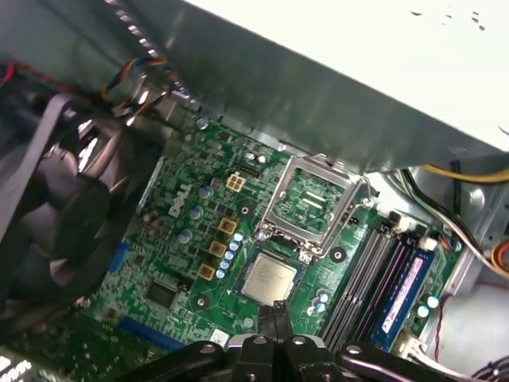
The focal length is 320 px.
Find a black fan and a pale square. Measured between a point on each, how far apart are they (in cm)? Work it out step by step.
Black fan: at (48, 199), depth ≈ 11.8 cm
Pale square: at (270, 280), depth ≈ 22.6 cm
Difference across the image ≈ 10.8 cm
Depth difference = 22.6 - 11.8 = 10.8 cm
Straight-line distance = √(difference across the image² + depth difference²) = √(10.8² + 10.8²) = 15.3 cm
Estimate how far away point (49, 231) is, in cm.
11.9
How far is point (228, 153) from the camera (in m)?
0.23
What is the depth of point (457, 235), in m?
0.22
